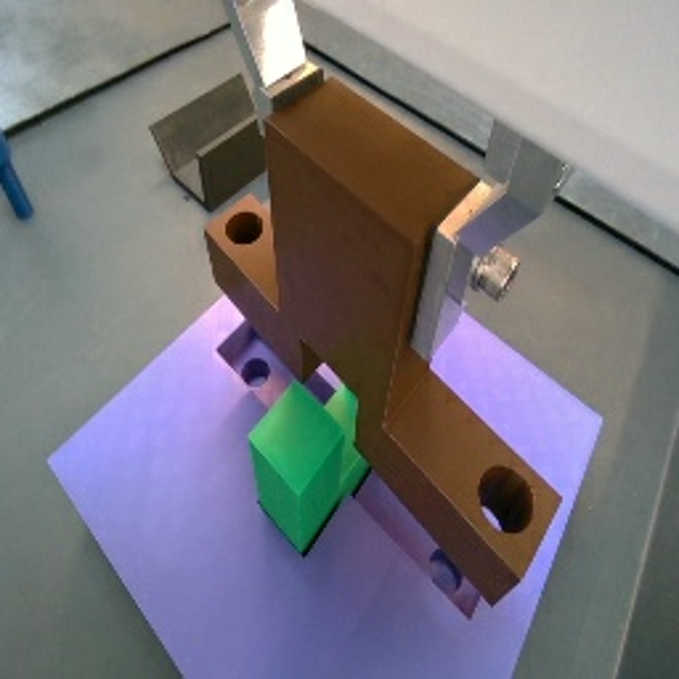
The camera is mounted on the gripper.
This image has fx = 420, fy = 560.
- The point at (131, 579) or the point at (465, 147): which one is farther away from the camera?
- The point at (465, 147).
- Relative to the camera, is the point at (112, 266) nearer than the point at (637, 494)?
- No.
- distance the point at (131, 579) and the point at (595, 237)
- 17.9 inches.
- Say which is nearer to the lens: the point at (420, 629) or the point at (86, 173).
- The point at (420, 629).
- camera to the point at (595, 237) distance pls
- 16.4 inches.
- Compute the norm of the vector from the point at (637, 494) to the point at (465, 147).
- 12.7 inches.
